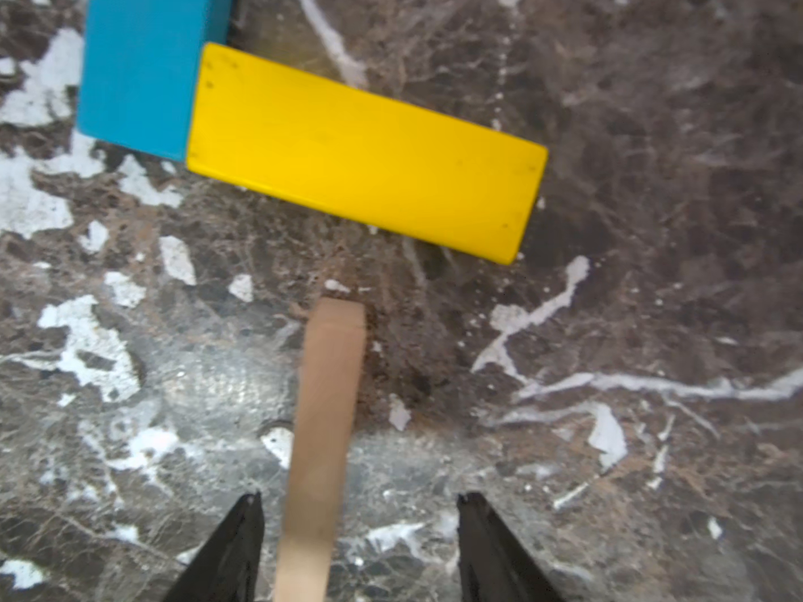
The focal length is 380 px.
Operator: In the robot's wrist image, does the tool tip move up or down to aim at the yellow block at (357, 154)?
A) down B) up
Robot: B
Operator: In the robot's wrist image, does the tool tip move up or down to aim at the blue block at (160, 1)?
A) up B) down
Robot: A
Operator: Give me the range from the camera to the blue block at (160, 1).
A) 0.250 m B) 0.092 m C) 0.152 m
Robot: B
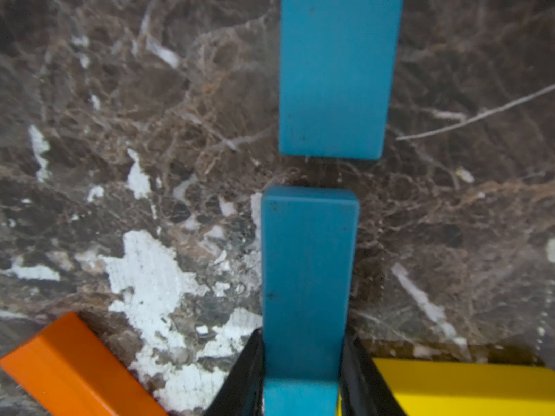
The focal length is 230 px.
Operator: In the robot's wrist image, does the tool tip move up or down to aim at the blue block at (337, 35)?
A) up B) down
Robot: A
Operator: Give me the range from the camera to the blue block at (337, 35).
A) 0.029 m B) 0.040 m C) 0.057 m D) 0.020 m
Robot: C
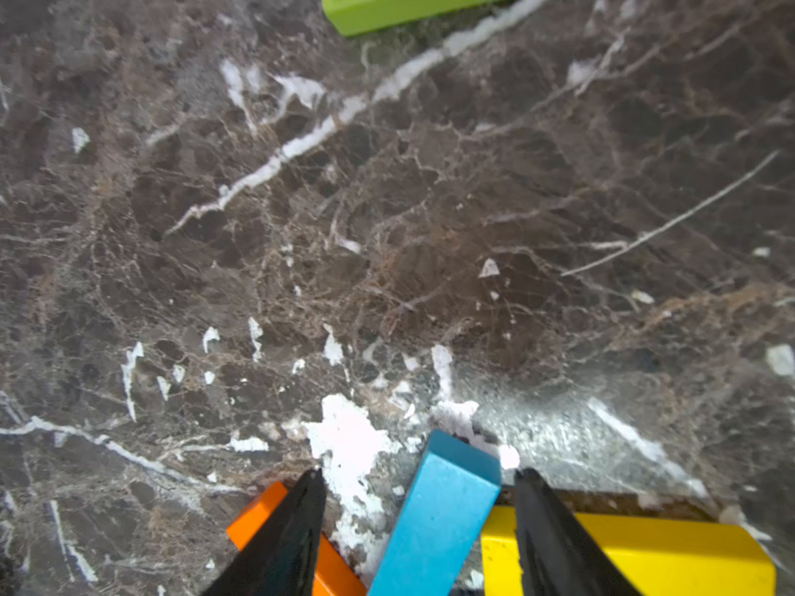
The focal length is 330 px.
Operator: In the robot's wrist image, does the tool tip move up or down to aim at the blue block at (455, 489)?
A) down B) up
Robot: A
Operator: Give me the range from the camera to the orange block at (336, 572).
A) 0.286 m B) 0.082 m C) 0.153 m
Robot: C
